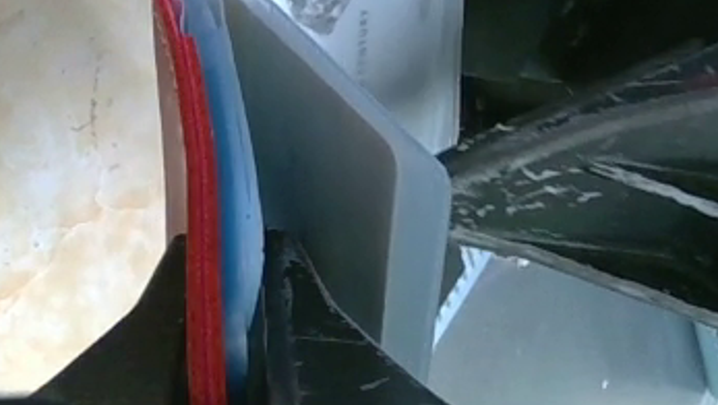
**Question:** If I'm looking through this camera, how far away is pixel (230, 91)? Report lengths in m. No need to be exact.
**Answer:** 0.12 meters.

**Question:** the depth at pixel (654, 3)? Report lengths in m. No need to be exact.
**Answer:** 0.22 meters.

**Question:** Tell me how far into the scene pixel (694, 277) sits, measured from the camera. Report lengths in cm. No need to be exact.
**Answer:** 19 centimeters.

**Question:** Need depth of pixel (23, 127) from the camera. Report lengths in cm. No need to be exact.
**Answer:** 28 centimeters.

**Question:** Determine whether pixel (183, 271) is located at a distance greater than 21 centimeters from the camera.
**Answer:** No.

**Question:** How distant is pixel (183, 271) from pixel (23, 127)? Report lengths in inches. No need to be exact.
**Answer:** 8 inches.

